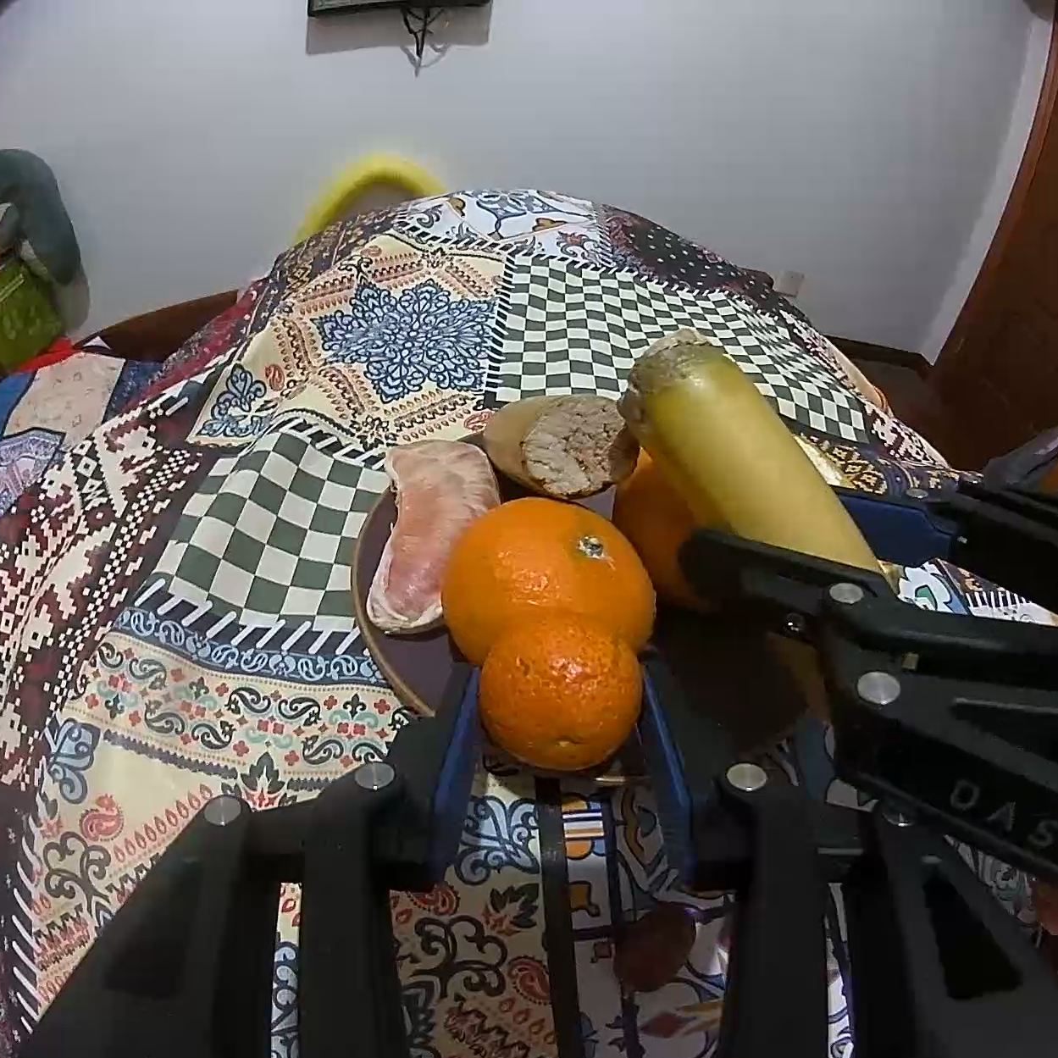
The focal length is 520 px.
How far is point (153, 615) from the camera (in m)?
0.14
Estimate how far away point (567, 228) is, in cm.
42.3
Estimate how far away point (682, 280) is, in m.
0.43
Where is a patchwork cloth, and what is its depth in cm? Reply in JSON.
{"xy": [141, 640], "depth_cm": 12.9}
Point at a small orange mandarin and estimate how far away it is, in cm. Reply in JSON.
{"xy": [560, 689], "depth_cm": 10.1}
